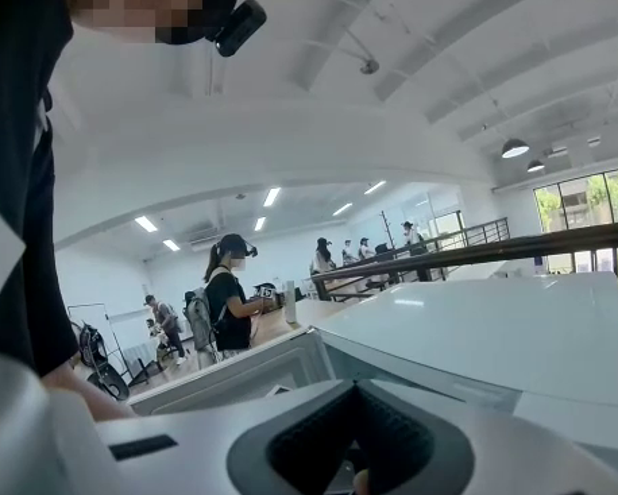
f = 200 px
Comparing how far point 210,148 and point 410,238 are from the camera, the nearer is point 210,148.
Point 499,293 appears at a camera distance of 0.21 meters.
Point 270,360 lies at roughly 0.33 meters from the camera.
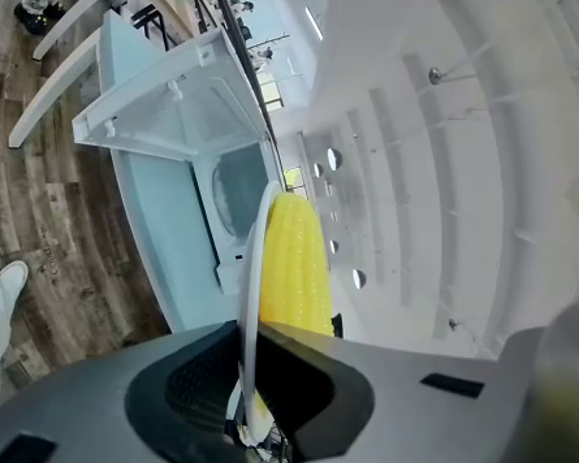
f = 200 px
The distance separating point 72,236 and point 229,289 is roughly 0.87 meters.
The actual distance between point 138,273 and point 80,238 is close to 0.45 meters.
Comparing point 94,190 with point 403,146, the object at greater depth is point 403,146.
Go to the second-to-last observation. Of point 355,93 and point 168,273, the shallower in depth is point 355,93.
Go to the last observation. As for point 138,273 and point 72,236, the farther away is point 138,273.
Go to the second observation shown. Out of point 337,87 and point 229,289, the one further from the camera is point 337,87.
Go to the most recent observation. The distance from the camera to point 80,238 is 0.64 meters.
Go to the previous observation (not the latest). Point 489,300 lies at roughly 0.21 meters from the camera.
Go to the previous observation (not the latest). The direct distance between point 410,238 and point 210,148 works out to 4.41 meters.
